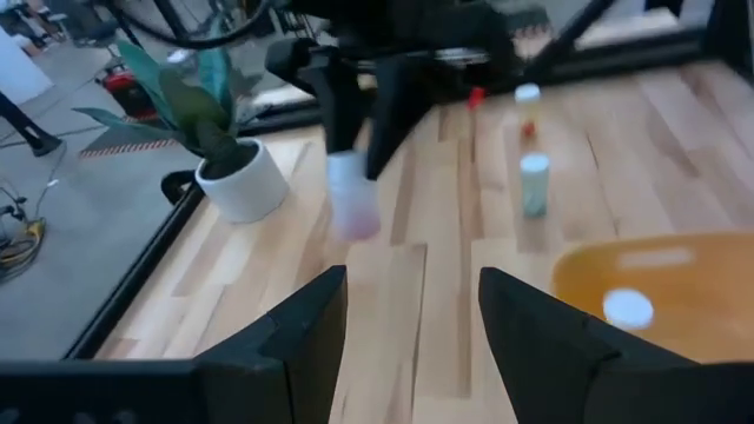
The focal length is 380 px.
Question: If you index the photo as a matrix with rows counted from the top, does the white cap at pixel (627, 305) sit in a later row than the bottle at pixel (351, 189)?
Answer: Yes.

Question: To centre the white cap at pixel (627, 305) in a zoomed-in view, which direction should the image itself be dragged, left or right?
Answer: Left.

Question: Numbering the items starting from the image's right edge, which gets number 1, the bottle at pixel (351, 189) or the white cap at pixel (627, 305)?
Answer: The white cap.

